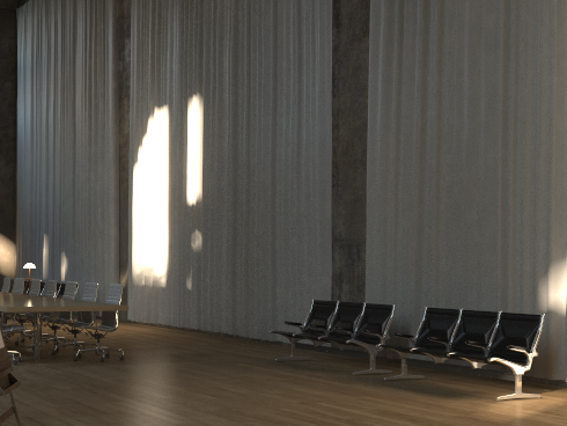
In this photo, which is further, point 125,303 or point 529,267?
point 125,303

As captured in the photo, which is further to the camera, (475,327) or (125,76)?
(125,76)

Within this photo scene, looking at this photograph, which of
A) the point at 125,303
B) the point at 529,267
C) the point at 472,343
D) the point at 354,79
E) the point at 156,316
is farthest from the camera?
the point at 125,303

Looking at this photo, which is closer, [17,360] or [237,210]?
[17,360]

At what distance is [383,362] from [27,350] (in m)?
5.21

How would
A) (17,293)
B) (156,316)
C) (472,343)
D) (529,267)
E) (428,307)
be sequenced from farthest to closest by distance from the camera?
1. (156,316)
2. (17,293)
3. (428,307)
4. (529,267)
5. (472,343)

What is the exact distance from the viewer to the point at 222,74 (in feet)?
59.3

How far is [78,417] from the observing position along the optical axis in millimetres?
8379

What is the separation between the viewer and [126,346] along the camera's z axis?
51.2 ft

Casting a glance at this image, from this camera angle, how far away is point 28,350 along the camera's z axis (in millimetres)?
14700

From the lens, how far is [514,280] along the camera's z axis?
38.6 feet

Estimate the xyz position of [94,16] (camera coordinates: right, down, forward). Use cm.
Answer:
(-442, -457, 2369)

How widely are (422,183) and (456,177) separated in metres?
0.66

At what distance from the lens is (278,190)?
16.3 metres

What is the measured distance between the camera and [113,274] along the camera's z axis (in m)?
22.4

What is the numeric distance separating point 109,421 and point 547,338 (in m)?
5.25

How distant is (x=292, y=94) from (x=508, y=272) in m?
5.45

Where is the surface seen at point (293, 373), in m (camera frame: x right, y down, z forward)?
(0.12, 1.92, 12.18)

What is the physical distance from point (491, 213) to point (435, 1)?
282cm

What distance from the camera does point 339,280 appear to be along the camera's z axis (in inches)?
591

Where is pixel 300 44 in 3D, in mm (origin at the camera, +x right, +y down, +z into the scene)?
(238, -2569, 15886)

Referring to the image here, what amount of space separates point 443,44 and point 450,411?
5401mm

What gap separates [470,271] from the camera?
12.4 metres
